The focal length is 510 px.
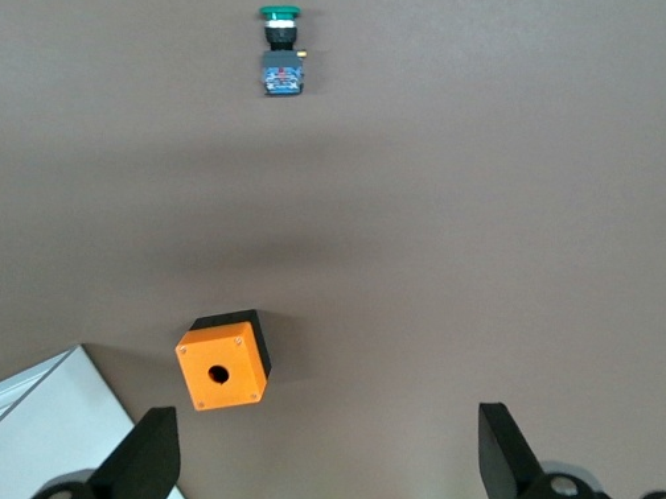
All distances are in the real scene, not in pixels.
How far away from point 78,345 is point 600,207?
23.59 inches

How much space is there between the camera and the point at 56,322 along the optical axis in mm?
607

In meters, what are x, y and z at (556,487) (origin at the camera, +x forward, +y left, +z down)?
(0.103, -0.046, 0.049)

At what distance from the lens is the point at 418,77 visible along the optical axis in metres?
0.49

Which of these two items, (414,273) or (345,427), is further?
(345,427)

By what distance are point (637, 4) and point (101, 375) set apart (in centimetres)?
69.5

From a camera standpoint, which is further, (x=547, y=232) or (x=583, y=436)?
(x=583, y=436)

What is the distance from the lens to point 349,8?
1.550 ft

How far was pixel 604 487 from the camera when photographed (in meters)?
0.63

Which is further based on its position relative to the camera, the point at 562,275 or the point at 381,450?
the point at 381,450

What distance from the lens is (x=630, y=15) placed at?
452 mm

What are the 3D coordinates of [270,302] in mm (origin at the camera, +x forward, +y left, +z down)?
(578, 69, 59)

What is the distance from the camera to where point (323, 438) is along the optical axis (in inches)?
24.92

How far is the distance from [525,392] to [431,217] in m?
0.24

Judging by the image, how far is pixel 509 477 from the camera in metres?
0.12

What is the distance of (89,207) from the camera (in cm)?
55.8

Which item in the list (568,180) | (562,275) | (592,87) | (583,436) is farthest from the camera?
(583,436)

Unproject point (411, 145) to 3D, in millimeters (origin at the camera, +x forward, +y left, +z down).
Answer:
(509, -80, -105)

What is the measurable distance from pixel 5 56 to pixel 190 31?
18.8 cm

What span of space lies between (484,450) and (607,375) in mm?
520

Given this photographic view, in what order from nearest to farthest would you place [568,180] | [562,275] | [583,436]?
[568,180]
[562,275]
[583,436]

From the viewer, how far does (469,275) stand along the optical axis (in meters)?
0.55

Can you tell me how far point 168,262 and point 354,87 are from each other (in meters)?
0.28
